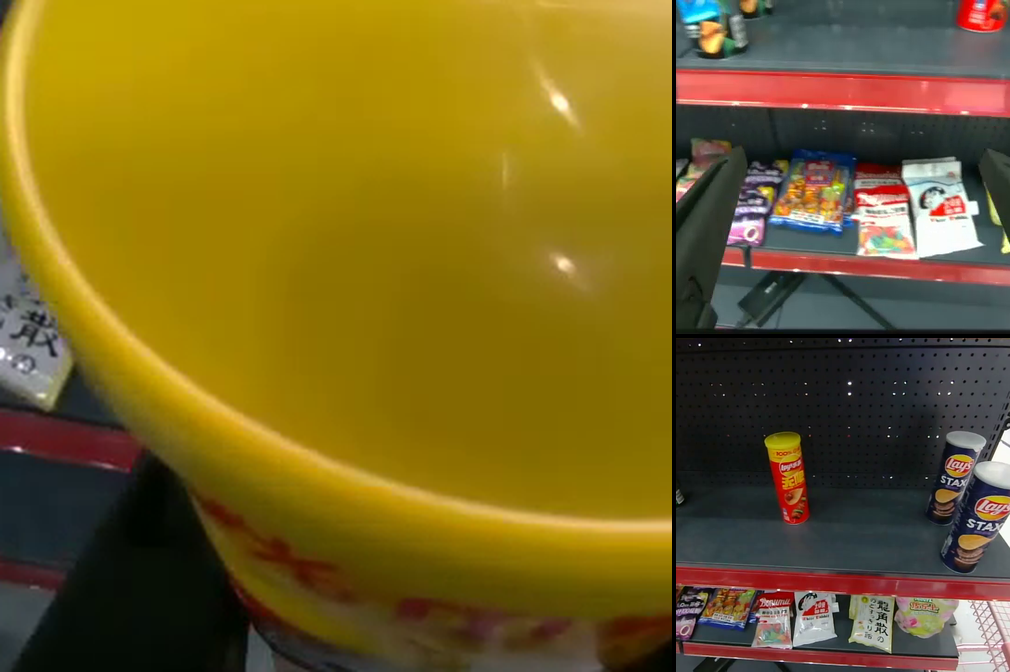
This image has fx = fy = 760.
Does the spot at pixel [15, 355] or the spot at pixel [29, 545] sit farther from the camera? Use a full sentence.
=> Of the spot at pixel [15, 355] and the spot at pixel [29, 545], the one sitting further away is the spot at pixel [29, 545].
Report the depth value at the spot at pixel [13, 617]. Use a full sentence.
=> Along the camera's viewing axis, the spot at pixel [13, 617] is 1.059 meters out.
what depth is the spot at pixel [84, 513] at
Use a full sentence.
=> From the viewpoint of this photo, the spot at pixel [84, 513] is 0.998 meters away.
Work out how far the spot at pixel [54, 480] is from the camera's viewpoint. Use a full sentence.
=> The picture puts the spot at pixel [54, 480] at a depth of 1.011 meters.
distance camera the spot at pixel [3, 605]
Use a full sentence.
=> The distance from the camera to the spot at pixel [3, 605] is 1.064 meters.
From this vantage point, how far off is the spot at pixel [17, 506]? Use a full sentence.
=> The spot at pixel [17, 506] lies at roughly 0.994 meters from the camera.
